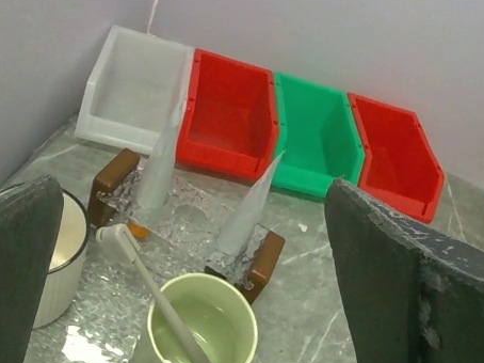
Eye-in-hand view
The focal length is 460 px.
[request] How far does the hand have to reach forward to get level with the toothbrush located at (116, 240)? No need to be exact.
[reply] 6 centimeters forward.
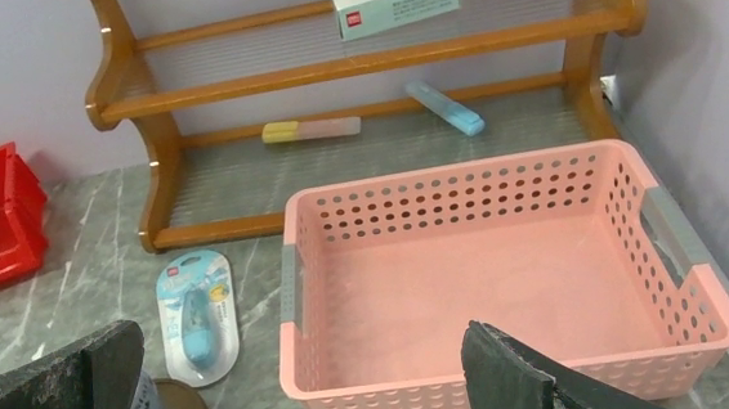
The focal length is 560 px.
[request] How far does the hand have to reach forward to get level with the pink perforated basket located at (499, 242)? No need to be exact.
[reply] 27 centimeters forward.
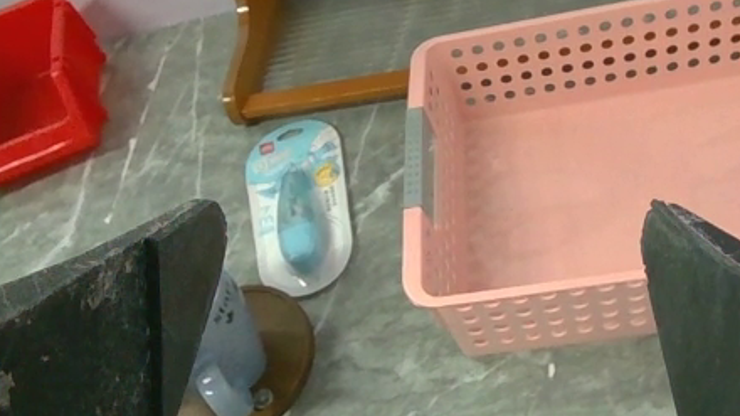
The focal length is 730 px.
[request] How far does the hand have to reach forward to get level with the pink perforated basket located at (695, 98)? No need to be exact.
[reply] 27 centimeters forward.
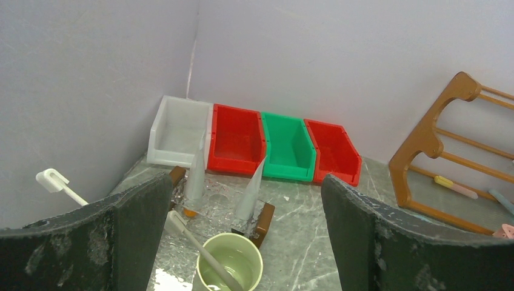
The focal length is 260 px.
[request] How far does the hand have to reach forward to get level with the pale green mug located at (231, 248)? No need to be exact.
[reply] 4 centimeters forward.
